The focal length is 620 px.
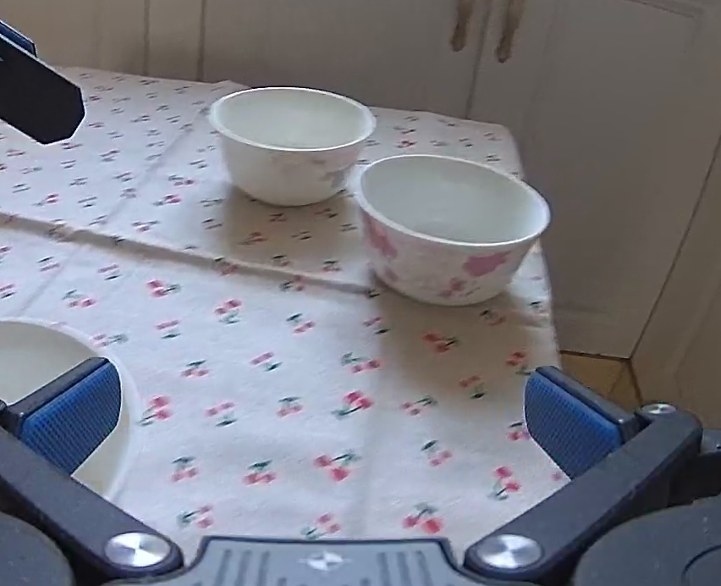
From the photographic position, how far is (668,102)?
0.76m

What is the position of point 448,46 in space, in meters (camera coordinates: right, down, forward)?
(0.116, -0.314, 0.764)

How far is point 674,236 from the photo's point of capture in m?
0.88

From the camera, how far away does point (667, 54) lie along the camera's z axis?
724mm

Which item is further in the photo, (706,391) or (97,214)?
(706,391)

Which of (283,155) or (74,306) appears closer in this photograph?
(74,306)

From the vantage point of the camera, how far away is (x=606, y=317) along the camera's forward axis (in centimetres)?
98.5

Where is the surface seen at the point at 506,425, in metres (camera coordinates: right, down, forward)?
(0.066, 0.060, 0.276)

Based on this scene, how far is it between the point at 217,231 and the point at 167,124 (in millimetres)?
175

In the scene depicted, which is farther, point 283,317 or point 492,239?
point 492,239

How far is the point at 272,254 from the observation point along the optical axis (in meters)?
0.36

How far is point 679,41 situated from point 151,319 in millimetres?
748

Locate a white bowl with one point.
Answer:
(293, 144)

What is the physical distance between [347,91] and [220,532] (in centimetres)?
70.0

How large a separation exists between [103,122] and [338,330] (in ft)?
1.04

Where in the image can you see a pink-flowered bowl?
[451,229]

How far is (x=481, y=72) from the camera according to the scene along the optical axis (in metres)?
0.78

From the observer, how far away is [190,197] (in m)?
0.41

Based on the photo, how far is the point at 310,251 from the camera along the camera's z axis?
1.216 feet
